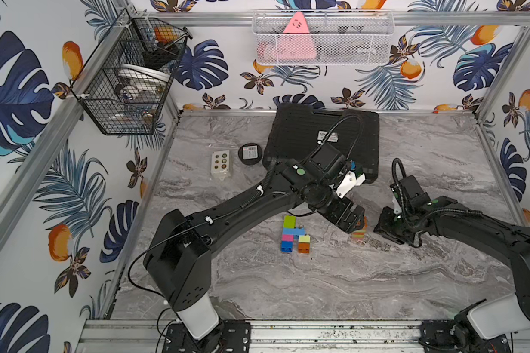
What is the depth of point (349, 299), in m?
0.825
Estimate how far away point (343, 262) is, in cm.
88.4
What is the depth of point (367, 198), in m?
1.007
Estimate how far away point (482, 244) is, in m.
0.549
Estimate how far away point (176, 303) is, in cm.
45.2
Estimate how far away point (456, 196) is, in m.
1.015
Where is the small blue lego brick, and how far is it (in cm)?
(286, 247), 89.3 cm
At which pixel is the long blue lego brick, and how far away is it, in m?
(292, 230), 0.919 m
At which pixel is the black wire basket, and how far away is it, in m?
(123, 90), 0.852 m
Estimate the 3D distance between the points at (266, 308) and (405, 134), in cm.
74.5
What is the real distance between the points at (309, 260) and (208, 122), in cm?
64.6
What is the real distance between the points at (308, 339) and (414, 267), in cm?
33.5
